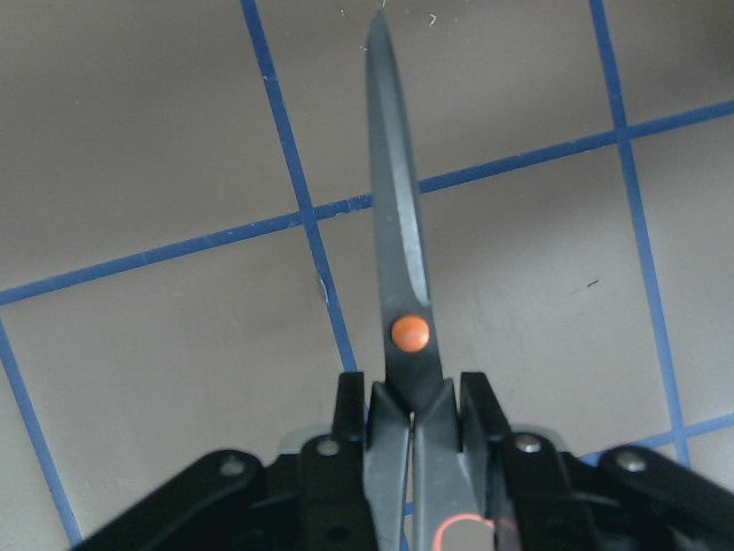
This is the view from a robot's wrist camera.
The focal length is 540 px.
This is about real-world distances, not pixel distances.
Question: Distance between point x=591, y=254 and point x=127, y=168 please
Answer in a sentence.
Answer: It's about 34 cm.

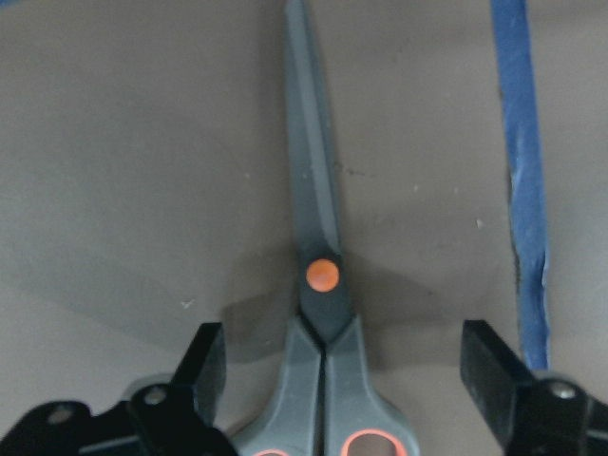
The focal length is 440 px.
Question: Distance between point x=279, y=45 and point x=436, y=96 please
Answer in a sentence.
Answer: It's about 5 cm.

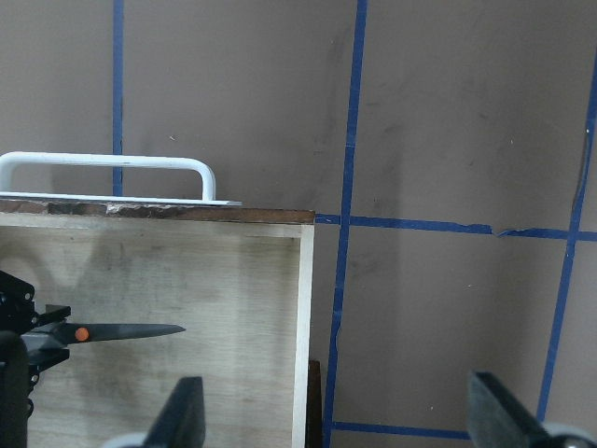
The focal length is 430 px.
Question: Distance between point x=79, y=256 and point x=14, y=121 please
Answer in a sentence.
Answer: It's about 20 cm.

